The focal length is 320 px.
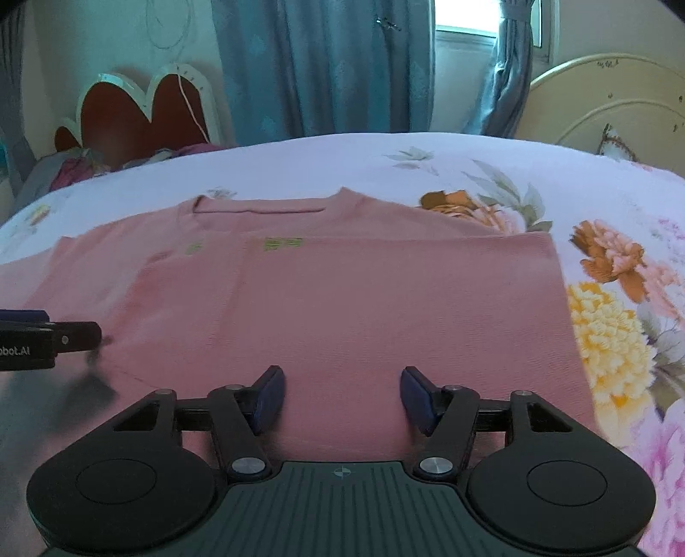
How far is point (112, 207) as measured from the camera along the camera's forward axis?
1.256 feet

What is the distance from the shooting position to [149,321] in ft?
0.658

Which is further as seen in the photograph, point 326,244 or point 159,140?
point 159,140

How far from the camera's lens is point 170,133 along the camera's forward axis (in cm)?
127.7

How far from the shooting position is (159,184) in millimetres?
409

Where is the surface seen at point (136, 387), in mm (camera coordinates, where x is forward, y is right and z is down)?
(161, -125, 56)

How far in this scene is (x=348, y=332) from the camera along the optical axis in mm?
183

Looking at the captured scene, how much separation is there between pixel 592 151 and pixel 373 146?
4.164 ft

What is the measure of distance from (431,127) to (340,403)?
4.134 feet

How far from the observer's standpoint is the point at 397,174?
0.328 meters

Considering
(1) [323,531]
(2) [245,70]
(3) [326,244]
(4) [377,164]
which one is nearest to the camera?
(1) [323,531]

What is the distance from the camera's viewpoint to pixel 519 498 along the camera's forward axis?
0.140ft

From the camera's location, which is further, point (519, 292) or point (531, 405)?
point (519, 292)

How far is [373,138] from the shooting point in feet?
1.356

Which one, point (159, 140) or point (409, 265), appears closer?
point (409, 265)

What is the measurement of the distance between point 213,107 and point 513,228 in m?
1.444

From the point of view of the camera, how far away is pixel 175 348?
18.2 centimetres

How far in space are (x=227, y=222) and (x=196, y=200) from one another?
3.26 inches

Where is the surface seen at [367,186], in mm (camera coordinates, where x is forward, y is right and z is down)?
(315, 27, -111)

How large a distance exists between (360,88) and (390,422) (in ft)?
4.068

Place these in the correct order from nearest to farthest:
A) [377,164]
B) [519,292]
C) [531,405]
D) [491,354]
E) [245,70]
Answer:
[531,405]
[491,354]
[519,292]
[377,164]
[245,70]

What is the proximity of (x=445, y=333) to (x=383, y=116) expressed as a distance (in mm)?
1158

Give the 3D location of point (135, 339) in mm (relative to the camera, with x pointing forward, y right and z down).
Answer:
(189, -143, 31)
